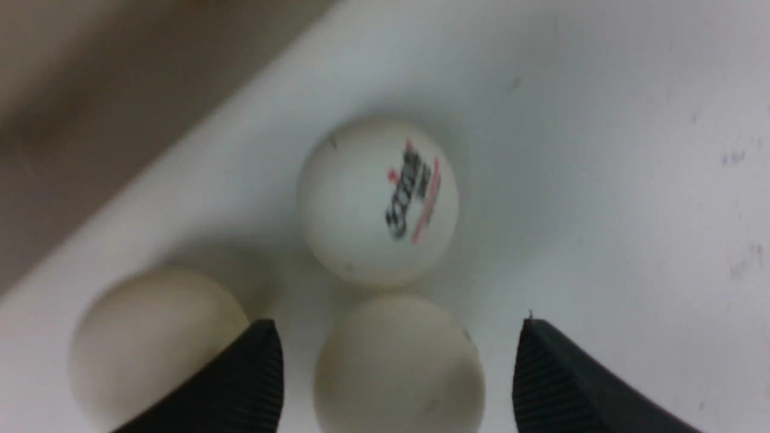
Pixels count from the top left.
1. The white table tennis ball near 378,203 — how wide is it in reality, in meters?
0.038
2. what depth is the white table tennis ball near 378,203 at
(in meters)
0.117
